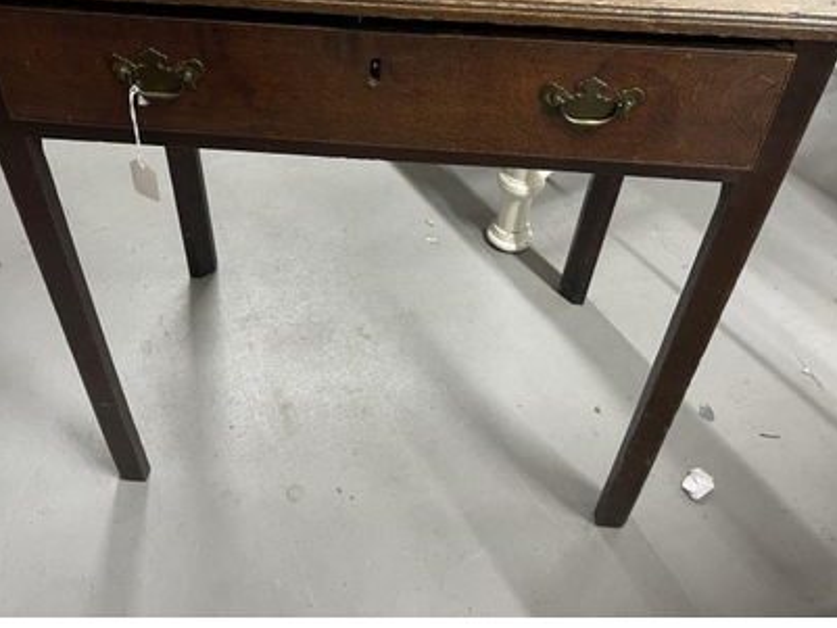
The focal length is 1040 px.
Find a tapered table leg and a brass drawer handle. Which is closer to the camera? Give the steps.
Tapered table leg: at (49, 243), depth ≈ 100.3 cm
Brass drawer handle: at (591, 103), depth ≈ 83.0 cm
Depths: 83.0 < 100.3
Closer: brass drawer handle
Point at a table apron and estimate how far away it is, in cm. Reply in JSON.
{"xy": [391, 92], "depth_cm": 85.1}
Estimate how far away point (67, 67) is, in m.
0.869
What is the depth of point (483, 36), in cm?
81.4
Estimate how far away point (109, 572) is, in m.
1.156
